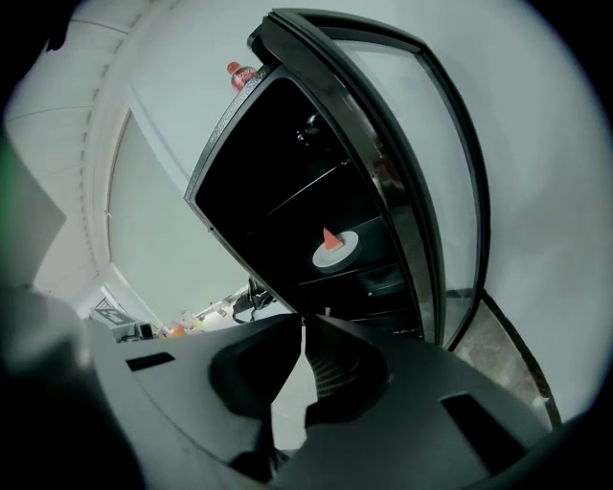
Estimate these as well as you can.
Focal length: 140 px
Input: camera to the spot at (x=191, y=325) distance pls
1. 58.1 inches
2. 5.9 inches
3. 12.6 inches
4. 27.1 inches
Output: 1
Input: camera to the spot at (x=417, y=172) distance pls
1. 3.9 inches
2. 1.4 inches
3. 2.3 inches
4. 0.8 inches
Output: 1
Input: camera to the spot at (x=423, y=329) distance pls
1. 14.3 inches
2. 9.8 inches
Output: 2
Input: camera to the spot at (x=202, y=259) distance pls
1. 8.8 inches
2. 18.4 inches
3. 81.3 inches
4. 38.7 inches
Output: 4
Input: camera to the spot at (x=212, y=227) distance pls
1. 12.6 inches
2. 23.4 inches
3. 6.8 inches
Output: 1
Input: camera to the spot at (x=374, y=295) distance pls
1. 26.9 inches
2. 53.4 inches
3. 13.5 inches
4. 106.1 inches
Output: 1
